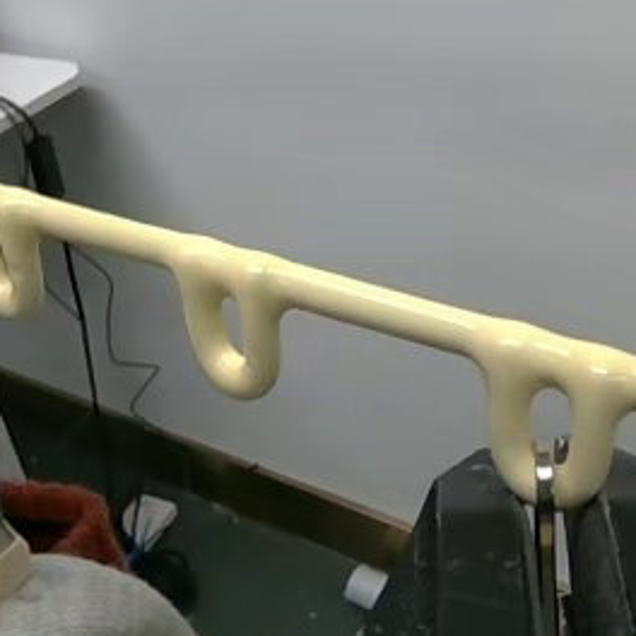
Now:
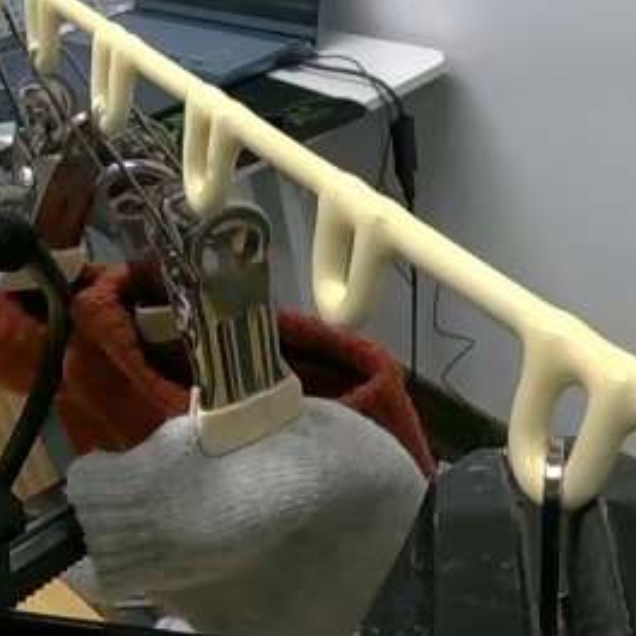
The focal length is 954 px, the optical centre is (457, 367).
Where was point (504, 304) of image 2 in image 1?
moved
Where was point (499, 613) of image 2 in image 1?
on the gripper
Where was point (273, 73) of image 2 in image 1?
out of view
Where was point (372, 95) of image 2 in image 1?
out of view
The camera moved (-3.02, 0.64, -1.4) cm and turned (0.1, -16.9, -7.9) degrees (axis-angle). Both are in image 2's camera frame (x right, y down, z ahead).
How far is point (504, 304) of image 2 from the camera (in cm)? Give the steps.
Same point in image 1: it moved, so can't triangulate
Depth by eye ≈ 8.9 cm
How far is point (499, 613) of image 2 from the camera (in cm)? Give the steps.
Same point in image 1: it moves with the camera, so can't triangulate
Depth by eye ≈ 6.8 cm
